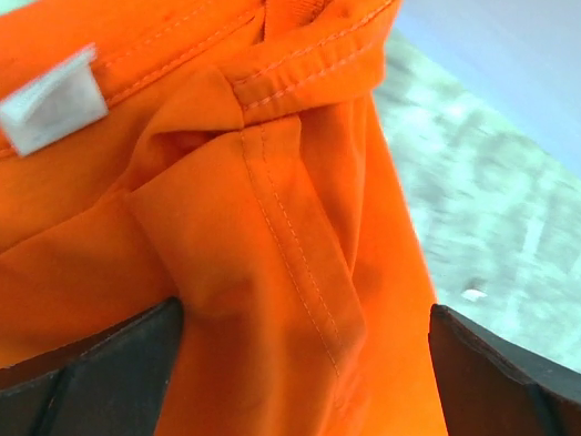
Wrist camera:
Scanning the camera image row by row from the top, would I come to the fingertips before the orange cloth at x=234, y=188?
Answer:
no
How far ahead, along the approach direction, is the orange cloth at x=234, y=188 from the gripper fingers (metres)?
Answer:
roughly 0.020 m
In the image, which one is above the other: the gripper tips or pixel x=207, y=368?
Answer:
the gripper tips
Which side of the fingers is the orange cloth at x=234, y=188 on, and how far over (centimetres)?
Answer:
left 2.1 cm
